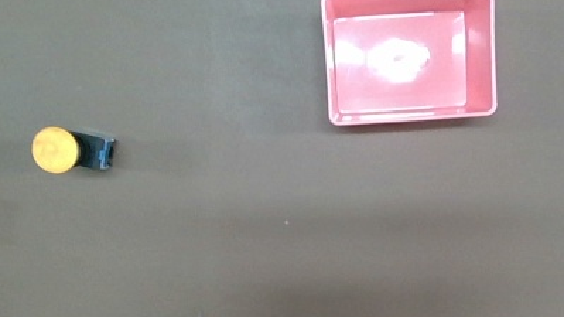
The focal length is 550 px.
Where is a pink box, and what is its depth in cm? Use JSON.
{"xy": [410, 50], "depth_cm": 52.4}
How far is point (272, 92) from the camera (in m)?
0.53
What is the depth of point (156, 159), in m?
0.54
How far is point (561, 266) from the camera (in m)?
0.57
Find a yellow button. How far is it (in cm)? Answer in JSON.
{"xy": [54, 146], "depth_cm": 45.9}
